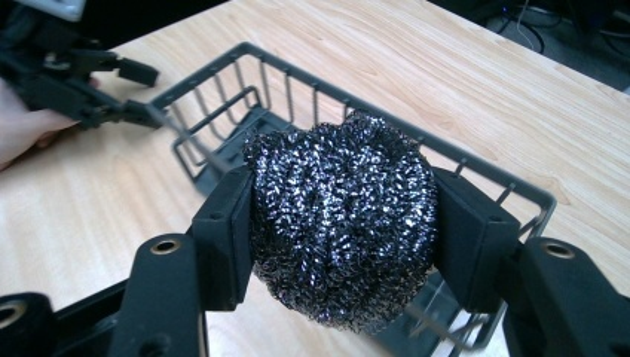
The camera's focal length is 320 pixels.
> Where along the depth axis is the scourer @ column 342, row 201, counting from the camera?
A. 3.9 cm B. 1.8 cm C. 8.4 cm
C
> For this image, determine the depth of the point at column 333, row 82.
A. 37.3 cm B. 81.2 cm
A
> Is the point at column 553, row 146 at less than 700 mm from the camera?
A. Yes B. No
A
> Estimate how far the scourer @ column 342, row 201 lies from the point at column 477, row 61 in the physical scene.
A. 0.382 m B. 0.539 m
A
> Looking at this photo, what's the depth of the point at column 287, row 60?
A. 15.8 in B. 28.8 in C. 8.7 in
A
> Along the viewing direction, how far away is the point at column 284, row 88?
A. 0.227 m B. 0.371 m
B
